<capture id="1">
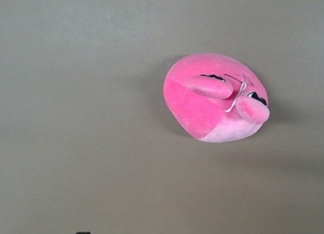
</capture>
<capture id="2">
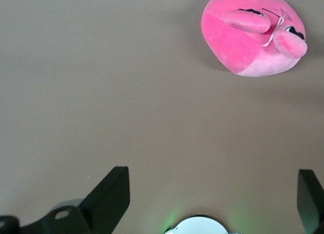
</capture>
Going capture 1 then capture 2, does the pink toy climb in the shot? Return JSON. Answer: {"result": "yes"}
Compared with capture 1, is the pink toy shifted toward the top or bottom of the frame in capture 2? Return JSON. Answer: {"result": "top"}
